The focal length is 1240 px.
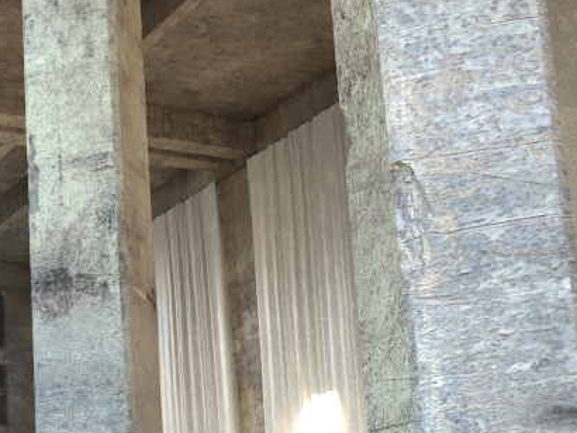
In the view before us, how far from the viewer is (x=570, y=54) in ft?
12.0

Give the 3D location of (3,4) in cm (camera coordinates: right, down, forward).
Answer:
(-374, -275, 1648)

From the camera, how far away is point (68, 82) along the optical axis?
4098 mm

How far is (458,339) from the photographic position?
228cm

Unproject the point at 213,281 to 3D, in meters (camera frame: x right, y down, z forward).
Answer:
(-1.30, 1.14, 21.35)

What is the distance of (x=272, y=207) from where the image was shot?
19951 mm

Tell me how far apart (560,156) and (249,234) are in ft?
60.7

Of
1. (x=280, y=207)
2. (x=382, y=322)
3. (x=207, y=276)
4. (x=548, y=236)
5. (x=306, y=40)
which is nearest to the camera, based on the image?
(x=548, y=236)

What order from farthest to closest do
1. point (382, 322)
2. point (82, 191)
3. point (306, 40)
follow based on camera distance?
point (306, 40), point (82, 191), point (382, 322)

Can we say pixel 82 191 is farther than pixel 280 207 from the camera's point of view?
No

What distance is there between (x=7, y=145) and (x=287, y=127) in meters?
4.47

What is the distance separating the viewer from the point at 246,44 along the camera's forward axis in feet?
59.8

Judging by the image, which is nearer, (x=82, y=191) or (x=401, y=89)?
(x=401, y=89)

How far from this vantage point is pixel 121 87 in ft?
13.5

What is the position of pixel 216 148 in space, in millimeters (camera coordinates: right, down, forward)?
(-1199, -1102, 20561)

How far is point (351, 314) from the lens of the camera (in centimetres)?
1778

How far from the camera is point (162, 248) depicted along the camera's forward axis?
75.7 feet

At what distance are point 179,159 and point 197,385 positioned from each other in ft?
13.0

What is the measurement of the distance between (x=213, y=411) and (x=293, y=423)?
2540 mm

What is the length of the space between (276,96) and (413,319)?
17.9m

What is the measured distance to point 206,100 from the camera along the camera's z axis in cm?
2003

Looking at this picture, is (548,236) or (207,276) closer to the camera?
(548,236)

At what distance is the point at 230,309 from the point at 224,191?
6.91 ft
